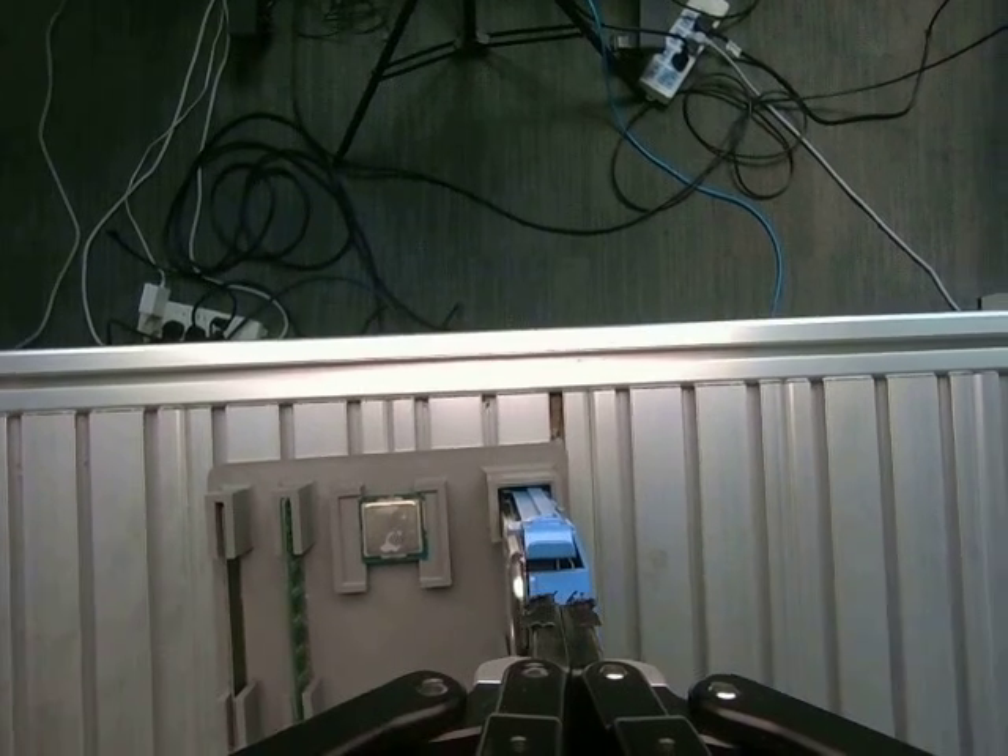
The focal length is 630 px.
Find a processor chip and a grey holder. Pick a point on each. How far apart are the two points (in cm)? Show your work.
Processor chip: at (391, 528), depth ≈ 34.2 cm
Grey holder: at (459, 632), depth ≈ 35.3 cm
Difference in the image plane ≈ 7.2 cm
Depth difference = 35.3 - 34.2 = 1.1 cm
Total distance = √(difference in the image plane² + depth difference²) = √(7.2² + 1.1²) = 7.3 cm
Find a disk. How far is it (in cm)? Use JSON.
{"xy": [544, 548], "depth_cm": 20.4}
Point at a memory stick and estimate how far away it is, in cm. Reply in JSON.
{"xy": [295, 599], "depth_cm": 33.3}
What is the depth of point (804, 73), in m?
1.241
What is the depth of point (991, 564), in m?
0.373
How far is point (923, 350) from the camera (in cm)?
37.6
